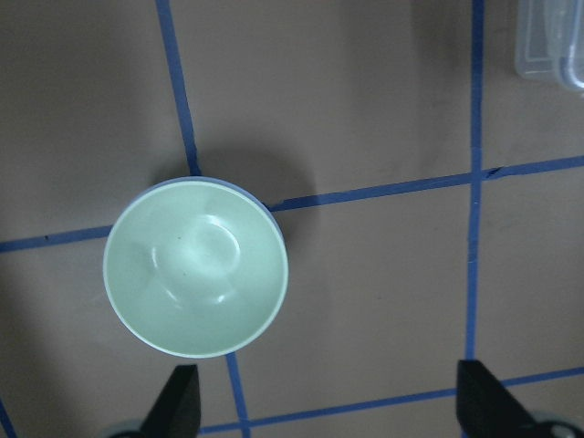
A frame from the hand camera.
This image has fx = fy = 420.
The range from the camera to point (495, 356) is 44.9 cm.
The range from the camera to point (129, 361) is 41.9 cm.
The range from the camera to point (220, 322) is 35.2 cm.
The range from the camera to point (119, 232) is 31.1 cm.
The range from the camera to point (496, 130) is 36.7 cm.
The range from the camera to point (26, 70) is 32.4 cm.
